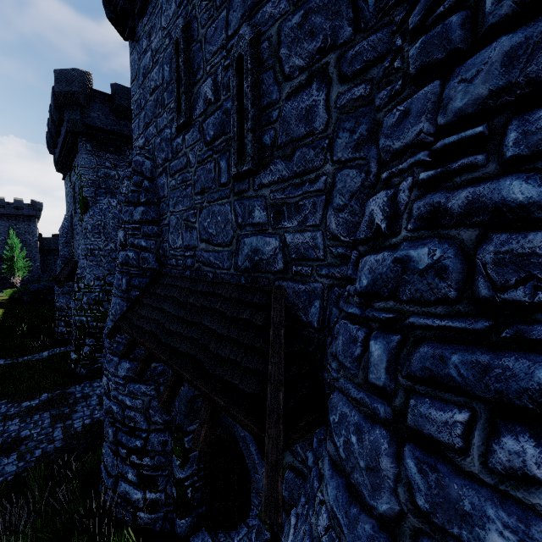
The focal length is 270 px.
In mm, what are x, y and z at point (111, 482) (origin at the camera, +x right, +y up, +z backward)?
(-4314, -5711, -7324)

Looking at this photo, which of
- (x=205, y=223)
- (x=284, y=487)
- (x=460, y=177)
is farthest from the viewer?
(x=205, y=223)

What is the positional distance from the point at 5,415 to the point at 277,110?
54.0ft

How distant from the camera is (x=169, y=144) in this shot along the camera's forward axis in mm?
6273

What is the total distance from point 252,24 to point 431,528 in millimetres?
5675

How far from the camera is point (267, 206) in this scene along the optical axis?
3857 mm

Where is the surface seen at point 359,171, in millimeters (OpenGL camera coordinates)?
(905, 1018, -2771)

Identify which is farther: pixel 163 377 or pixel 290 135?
pixel 163 377

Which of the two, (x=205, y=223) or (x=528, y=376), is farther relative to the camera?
(x=205, y=223)

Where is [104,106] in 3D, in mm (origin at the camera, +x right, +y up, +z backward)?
(-9873, 9772, -16078)

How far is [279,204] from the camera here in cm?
366

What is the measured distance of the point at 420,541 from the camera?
1.71 meters

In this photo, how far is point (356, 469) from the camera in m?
2.16

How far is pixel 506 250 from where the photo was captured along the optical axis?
1529mm

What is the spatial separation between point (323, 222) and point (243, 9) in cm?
358

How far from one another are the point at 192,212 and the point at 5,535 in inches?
366

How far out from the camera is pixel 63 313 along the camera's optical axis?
2183 cm

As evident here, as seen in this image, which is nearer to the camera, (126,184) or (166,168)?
(166,168)

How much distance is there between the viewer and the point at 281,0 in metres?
3.45

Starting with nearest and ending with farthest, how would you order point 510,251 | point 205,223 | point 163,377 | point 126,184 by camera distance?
1. point 510,251
2. point 205,223
3. point 163,377
4. point 126,184

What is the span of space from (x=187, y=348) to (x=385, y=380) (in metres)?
3.06

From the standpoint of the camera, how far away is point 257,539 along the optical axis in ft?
13.6

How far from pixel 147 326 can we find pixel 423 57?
5725mm
